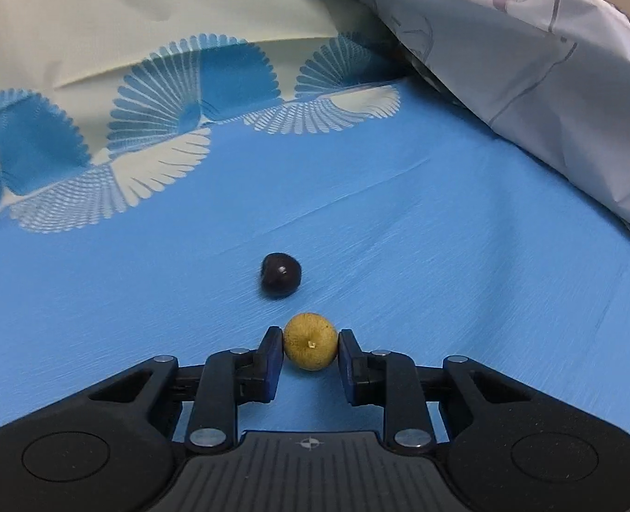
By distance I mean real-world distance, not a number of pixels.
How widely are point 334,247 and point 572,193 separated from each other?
9.72 inches

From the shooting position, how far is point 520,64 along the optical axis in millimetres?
295

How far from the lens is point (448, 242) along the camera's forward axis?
219mm

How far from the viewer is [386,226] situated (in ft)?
0.777

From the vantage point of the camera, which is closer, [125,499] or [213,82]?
[125,499]

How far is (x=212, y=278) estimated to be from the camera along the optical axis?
0.676 feet

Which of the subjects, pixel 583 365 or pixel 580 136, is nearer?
pixel 583 365

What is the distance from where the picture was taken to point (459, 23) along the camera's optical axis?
0.341 metres

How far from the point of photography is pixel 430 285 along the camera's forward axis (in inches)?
7.53

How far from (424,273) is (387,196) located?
88 mm

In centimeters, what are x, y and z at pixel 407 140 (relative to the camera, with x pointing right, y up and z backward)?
(10.0, 12.4, -35.3)

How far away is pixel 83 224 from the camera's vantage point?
0.264 meters

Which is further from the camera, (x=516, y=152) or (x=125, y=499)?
(x=516, y=152)

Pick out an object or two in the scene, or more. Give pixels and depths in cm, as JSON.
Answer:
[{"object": "small yellow-brown fruit", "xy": [310, 340], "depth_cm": 13.2}, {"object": "dark fruit", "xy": [281, 276], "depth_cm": 18.8}, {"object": "grey printed cloth", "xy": [547, 83], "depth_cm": 27.3}]

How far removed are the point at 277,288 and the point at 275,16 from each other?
439 mm

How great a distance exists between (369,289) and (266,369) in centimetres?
10.7

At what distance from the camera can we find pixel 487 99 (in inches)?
14.21

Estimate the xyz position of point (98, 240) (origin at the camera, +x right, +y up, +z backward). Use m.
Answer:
(-0.176, 0.012, -0.244)
